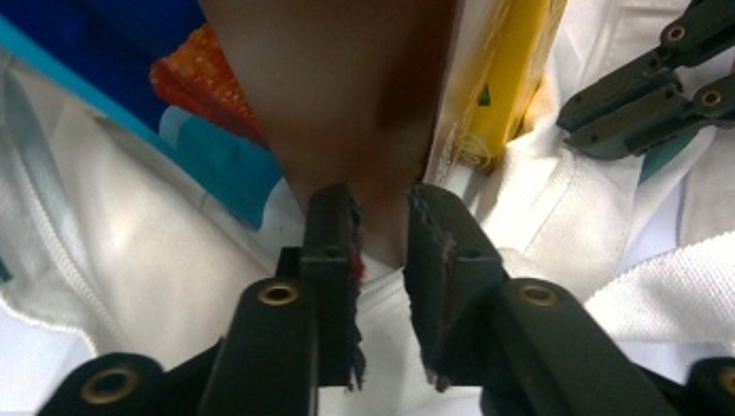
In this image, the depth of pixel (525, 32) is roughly 13 centimeters.
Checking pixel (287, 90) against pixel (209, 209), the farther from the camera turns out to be pixel (209, 209).
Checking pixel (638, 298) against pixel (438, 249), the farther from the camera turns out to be pixel (638, 298).
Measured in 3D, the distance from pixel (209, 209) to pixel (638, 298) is 14 centimeters.
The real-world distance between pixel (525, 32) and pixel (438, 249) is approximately 8 centimeters.
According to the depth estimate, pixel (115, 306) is 14 centimeters from the camera.
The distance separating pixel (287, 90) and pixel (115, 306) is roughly 9 centimeters.
